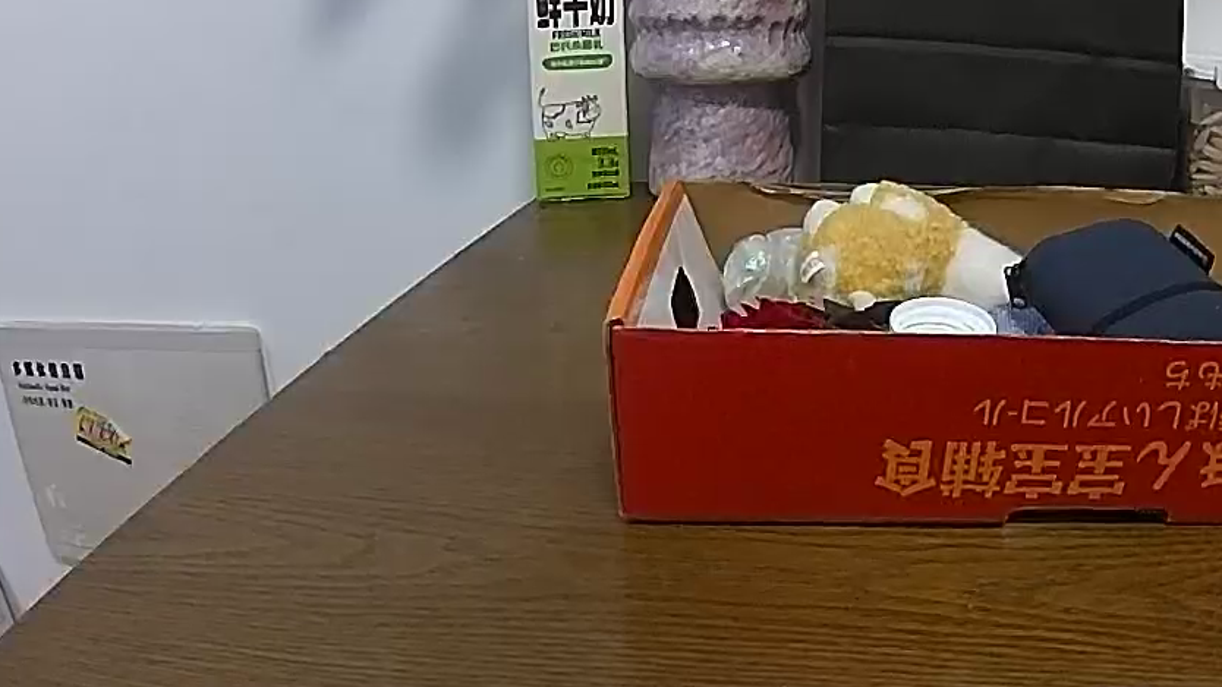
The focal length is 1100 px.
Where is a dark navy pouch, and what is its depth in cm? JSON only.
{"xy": [1131, 296], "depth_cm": 40.3}
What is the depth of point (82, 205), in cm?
103.6
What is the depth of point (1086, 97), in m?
0.72
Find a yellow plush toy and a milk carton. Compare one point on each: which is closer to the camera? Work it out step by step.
Yellow plush toy: pixel (882, 238), depth ≈ 46.5 cm
Milk carton: pixel (578, 54), depth ≈ 78.9 cm
Depths: 46.5 < 78.9
Answer: yellow plush toy
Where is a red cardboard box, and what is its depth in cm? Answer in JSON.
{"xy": [1051, 443], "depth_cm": 35.4}
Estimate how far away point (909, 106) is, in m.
0.75
